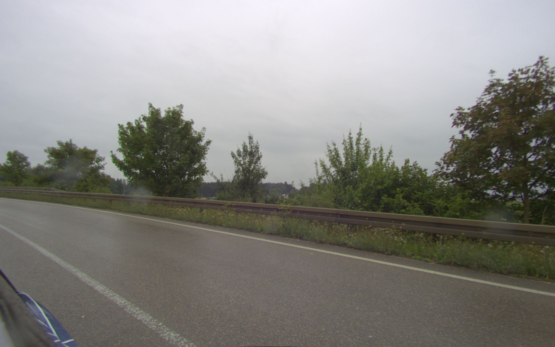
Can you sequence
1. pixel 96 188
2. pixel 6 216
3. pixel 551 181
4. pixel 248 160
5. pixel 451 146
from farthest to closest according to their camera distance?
pixel 96 188 > pixel 248 160 > pixel 6 216 > pixel 451 146 > pixel 551 181

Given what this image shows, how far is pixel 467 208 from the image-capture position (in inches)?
290

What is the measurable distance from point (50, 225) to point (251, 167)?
9529 mm

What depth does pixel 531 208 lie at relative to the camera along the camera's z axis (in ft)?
25.4

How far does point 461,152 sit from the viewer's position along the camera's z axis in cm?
895

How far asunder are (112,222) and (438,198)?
10.4 meters

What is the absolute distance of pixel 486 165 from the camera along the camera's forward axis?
28.1 feet

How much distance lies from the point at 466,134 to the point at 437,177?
2.23 metres

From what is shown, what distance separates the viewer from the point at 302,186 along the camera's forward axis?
53.0ft

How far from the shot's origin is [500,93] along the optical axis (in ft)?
26.4

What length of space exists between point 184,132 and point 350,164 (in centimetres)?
1136

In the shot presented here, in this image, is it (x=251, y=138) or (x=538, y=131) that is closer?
(x=538, y=131)

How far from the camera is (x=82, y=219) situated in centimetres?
1084

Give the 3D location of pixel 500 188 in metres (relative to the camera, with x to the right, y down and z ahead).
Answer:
(6.31, 0.43, 8.00)

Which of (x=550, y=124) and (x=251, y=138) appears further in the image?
(x=251, y=138)

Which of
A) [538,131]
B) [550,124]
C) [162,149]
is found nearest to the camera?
[550,124]

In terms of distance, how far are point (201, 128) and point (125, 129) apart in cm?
491

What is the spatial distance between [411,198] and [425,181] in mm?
676

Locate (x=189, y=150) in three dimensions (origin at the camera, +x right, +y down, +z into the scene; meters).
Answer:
(-5.28, -1.37, 18.14)

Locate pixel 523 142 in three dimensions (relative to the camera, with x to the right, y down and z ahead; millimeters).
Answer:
(6267, -723, 7212)

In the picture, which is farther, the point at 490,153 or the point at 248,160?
the point at 248,160

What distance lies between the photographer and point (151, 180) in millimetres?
20581

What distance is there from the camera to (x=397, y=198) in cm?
896
